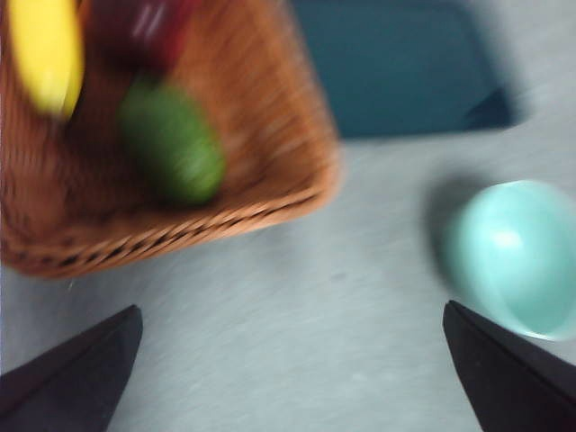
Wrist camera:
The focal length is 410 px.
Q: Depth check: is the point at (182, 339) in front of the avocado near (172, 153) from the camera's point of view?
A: no
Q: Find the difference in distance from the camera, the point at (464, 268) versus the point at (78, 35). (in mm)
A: 63 millimeters
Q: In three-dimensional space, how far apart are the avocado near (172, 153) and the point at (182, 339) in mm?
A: 120 millimeters
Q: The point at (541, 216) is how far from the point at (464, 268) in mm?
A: 96 millimeters
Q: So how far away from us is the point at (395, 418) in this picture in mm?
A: 299 millimeters
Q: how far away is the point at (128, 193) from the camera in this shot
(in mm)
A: 263 millimeters
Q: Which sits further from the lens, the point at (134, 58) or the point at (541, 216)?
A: the point at (541, 216)
